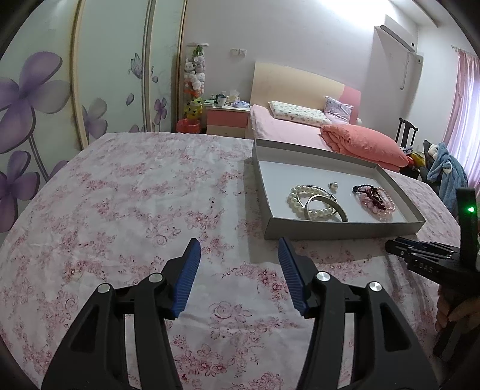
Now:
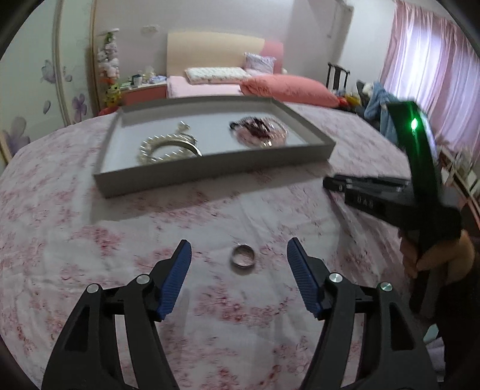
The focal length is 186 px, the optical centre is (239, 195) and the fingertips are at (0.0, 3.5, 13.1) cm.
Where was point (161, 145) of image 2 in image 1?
[312, 199]
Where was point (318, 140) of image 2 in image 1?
[413, 217]
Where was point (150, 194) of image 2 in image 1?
[310, 245]
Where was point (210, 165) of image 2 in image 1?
[355, 230]
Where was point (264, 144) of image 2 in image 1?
[380, 215]
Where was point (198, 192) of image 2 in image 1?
[346, 251]
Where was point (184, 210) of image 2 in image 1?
[339, 265]
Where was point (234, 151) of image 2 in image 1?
[370, 222]
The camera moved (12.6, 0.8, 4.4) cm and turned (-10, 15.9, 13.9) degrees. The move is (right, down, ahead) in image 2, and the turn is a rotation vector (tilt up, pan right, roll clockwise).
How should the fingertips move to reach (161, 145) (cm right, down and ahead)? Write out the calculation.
Match in image 1: (312, 199)
Lens distortion: too large to triangulate
Estimated depth: about 22.0 cm
Right of the camera: about -10.1 cm
Down from the camera: about -6.4 cm
Offset = (right, down, depth) - fingertips = (-10.1, -6.4, 22.0) - (0.0, 3.5, 13.1) = (-10.1, -9.9, 8.9) cm
Between the fingers? no
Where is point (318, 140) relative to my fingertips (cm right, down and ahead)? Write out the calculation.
Match in image 1: (413, 217)
Lens distortion: too large to triangulate
Estimated depth: about 28.5 cm
Right of the camera: about 13.4 cm
Down from the camera: about -9.2 cm
Offset = (right, down, depth) - fingertips = (13.4, -9.2, 28.5) - (0.0, 3.5, 13.1) = (13.4, -12.7, 15.4) cm
Between the fingers? no
